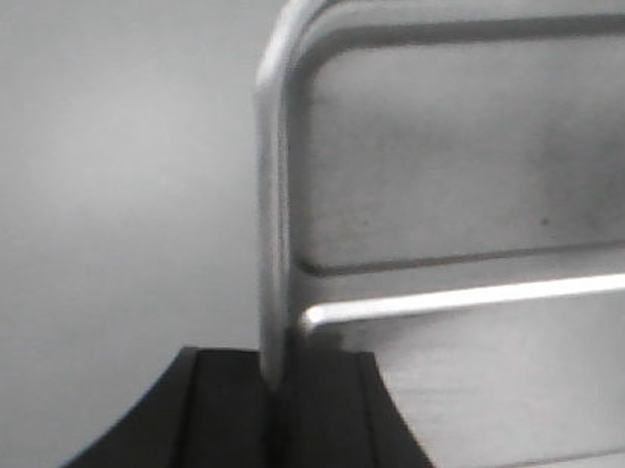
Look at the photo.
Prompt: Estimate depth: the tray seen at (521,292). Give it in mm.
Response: Around 169 mm.

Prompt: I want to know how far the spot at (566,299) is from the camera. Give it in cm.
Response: That's 17.3 cm.

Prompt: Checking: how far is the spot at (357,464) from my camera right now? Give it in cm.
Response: The camera is 8.7 cm from the spot at (357,464).

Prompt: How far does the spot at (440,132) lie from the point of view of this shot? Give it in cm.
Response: 15.8 cm or so.

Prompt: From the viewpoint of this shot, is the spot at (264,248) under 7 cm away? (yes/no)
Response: No

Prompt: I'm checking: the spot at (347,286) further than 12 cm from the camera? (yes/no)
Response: Yes

